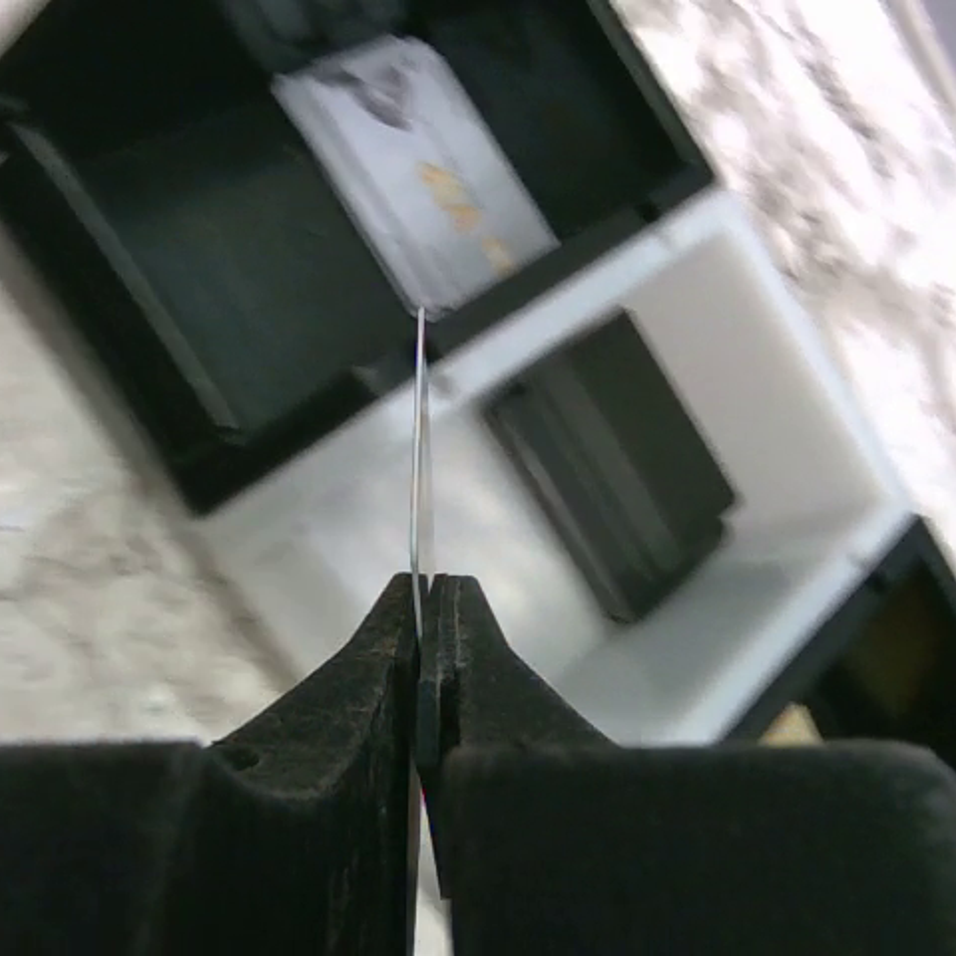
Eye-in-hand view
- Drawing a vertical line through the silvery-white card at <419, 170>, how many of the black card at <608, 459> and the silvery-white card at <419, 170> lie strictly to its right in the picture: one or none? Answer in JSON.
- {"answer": "one"}
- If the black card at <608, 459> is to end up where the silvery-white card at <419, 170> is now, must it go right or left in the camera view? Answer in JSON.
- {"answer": "left"}
